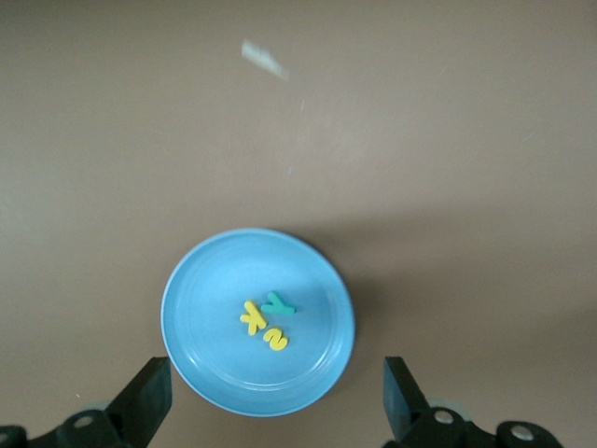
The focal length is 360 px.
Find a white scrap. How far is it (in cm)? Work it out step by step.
Location: (263, 58)
Edge pixels: (242, 46), (288, 73)
Apparent span = √((288 - 242)² + (73 - 46)²) = 53 px
True span ≈ 5.3 cm
Distance from the camera = focal length × true span / apparent span = 360 × 5.3 / 53 = 36.0 cm
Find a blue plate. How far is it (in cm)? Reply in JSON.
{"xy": [205, 346], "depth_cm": 38.7}
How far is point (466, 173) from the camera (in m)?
0.35
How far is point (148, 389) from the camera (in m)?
0.13
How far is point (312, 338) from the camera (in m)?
0.38
